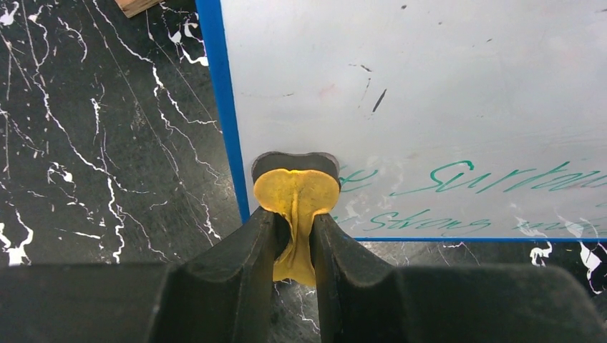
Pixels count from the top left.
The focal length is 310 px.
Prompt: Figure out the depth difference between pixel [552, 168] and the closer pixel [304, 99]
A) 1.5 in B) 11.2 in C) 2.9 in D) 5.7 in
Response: A) 1.5 in

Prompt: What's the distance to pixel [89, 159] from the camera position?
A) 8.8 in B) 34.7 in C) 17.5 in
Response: A) 8.8 in

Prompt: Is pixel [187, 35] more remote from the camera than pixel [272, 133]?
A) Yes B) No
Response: A) Yes

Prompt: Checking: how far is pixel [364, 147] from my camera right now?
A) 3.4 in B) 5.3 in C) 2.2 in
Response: B) 5.3 in

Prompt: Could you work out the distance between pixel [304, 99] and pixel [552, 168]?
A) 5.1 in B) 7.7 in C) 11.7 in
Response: A) 5.1 in

